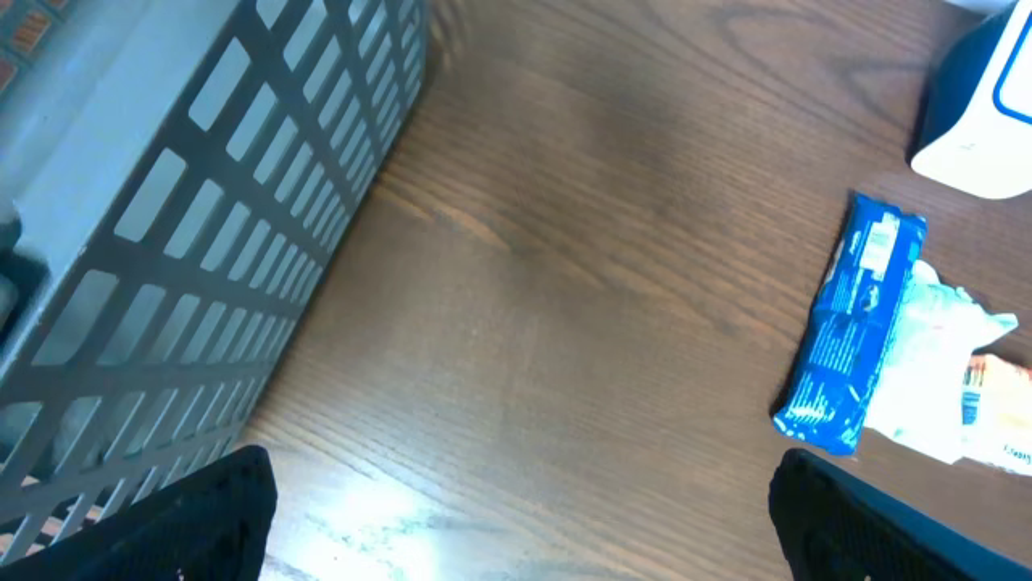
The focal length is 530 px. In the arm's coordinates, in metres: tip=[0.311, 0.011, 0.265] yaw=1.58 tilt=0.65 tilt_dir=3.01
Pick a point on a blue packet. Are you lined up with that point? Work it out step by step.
Blue packet: at (818, 418)
Spot straight below the gripper: (477, 414)
Error right in the image ≈ 0.237 m
Error up in the image ≈ -0.002 m
Image right, in the arm's axes = (cos(yaw), sin(yaw)) = (cos(1.58), sin(1.58)) = (-0.009, 1.000)
Image up, in the arm's axes = (-sin(yaw), cos(yaw)) = (-1.000, -0.009)
Move = error right · image right + error up · image up = 0.237 · (-0.009, 1.000) + (-0.002) · (-1.000, -0.009) = (0.000, 0.237) m
New position = tip + move = (0.311, 0.011) + (0.000, 0.237) = (0.311, 0.248) m
Distance to move = √(0.000² + 0.237²) = 0.237 m
Lined up (within 0.02 m)? 0.237 ≥ 0.02, so no
